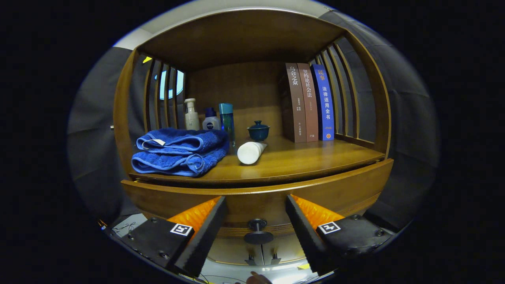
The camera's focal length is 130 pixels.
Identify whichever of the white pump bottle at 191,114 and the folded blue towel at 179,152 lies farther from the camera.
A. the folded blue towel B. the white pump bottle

B.

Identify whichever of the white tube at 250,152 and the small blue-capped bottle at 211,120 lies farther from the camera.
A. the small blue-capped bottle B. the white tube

A.

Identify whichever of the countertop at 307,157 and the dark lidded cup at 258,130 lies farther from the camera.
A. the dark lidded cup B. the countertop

A.

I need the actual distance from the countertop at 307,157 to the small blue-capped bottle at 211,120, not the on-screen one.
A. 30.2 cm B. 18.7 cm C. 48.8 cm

A.

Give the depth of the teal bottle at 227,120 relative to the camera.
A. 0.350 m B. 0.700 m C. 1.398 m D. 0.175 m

A.

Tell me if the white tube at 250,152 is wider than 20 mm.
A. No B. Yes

B.

